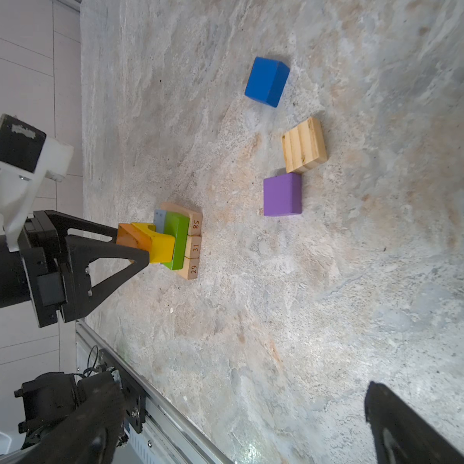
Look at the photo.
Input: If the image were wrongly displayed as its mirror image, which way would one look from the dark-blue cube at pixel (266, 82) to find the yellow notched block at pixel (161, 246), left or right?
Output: right
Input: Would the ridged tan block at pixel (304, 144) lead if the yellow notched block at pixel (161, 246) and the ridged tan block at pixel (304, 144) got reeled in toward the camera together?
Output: yes
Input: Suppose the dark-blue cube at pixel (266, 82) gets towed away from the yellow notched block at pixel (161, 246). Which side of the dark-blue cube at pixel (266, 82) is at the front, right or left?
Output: right
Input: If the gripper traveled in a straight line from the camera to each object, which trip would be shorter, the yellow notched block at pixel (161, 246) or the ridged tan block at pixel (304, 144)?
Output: the ridged tan block
